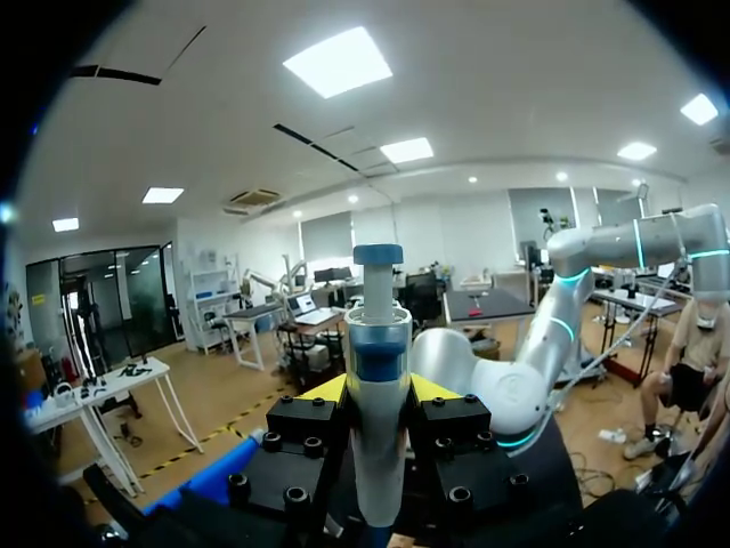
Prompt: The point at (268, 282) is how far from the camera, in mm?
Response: 2639 mm

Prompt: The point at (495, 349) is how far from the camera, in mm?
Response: 2066 mm

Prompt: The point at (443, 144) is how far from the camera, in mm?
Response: 2665 mm

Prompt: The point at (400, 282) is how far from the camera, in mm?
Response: 4377 mm

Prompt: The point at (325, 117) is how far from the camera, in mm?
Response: 1821 mm

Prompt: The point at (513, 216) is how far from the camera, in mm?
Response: 4518 mm

